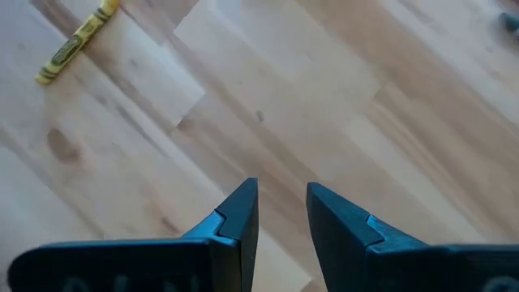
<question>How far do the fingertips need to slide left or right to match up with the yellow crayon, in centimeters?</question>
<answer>17.4 to the left</answer>
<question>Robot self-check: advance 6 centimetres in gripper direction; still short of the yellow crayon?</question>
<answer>yes</answer>
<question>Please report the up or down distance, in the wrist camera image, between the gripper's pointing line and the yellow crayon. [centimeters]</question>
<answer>4.0 up</answer>
